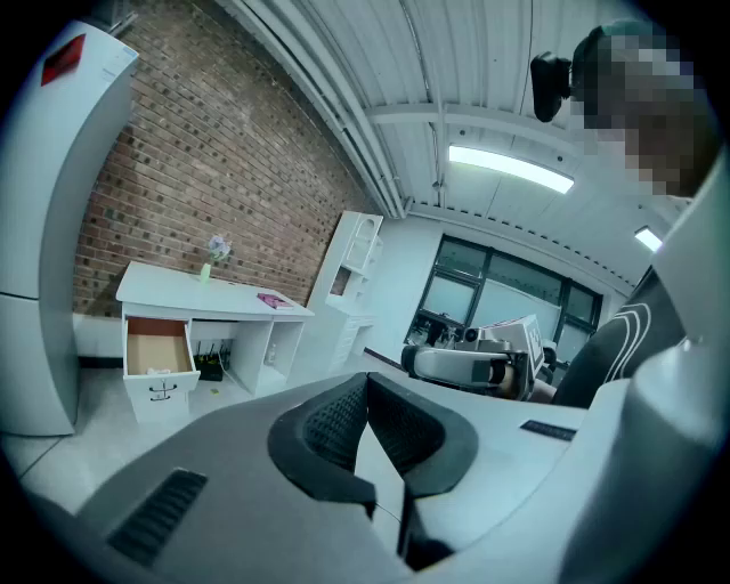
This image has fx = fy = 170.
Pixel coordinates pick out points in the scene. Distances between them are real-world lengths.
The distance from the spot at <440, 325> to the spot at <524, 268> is 2.1 metres.
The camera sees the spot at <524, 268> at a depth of 2.7 metres.
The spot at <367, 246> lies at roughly 2.0 metres from the camera.
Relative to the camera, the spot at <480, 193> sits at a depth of 2.2 metres.
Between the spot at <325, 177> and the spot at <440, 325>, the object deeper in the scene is the spot at <440, 325>.
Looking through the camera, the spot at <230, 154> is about 0.9 metres away.
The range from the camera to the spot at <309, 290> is 2.3 metres.
